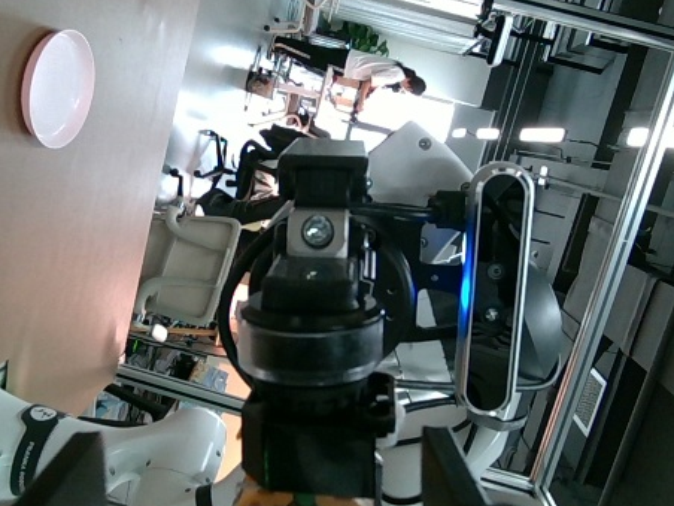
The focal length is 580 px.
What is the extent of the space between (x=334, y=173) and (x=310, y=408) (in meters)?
0.104

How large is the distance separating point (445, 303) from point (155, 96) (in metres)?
1.117

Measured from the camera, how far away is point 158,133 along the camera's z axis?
1.353 metres

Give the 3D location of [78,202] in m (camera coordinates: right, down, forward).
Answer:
(-0.476, -0.093, 1.032)

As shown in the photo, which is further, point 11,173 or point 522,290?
point 11,173

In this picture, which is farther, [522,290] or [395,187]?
[395,187]

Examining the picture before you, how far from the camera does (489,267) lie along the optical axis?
310 millimetres

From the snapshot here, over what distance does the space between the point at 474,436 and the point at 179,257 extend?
1758 millimetres

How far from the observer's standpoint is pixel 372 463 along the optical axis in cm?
25.4

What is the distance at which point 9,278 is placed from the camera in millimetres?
871

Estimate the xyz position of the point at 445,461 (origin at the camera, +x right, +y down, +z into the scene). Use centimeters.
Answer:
(2.4, 4.7, 13.5)

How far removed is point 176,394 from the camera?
1520 millimetres

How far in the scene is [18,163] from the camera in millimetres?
810

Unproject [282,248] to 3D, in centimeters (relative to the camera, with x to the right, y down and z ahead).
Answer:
(-2.6, -0.2, 27.0)

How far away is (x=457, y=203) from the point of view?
1.025 ft

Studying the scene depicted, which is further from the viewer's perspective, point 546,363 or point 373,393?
point 546,363

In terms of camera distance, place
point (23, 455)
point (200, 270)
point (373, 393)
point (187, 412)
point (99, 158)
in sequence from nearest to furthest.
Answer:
point (373, 393) → point (23, 455) → point (187, 412) → point (99, 158) → point (200, 270)

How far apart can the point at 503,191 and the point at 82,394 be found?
126.6 centimetres

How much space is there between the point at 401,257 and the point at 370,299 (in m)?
0.052

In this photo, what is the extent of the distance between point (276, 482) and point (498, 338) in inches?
5.46

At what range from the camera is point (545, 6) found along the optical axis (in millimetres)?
1299

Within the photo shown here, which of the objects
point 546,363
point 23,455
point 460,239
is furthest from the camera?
point 23,455

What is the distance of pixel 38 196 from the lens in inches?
35.06
